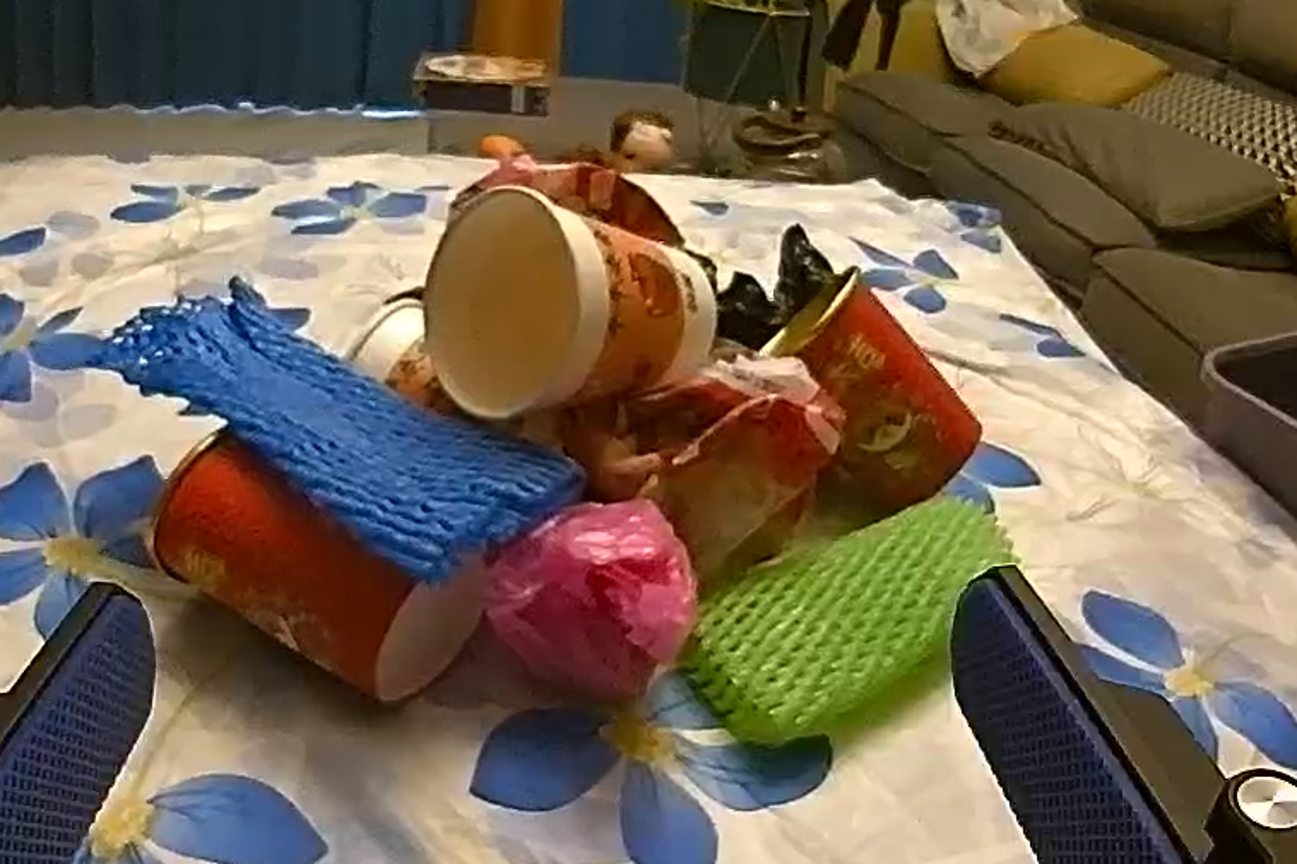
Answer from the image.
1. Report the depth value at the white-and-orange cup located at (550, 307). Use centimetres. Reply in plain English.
Measured from the camera, the white-and-orange cup located at (550, 307) is 30.7 centimetres away.
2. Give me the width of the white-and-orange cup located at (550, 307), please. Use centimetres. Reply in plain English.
The white-and-orange cup located at (550, 307) measures 5.9 centimetres across.
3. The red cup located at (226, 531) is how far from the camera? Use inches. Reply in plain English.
The red cup located at (226, 531) has a depth from the camera of 11.0 inches.
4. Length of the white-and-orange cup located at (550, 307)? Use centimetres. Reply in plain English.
At its longest, the white-and-orange cup located at (550, 307) measures roughly 9.8 centimetres.
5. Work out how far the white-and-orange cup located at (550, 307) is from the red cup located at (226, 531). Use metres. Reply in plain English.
The estimated distance from the red cup located at (226, 531) to the white-and-orange cup located at (550, 307) is 0.114 metres.
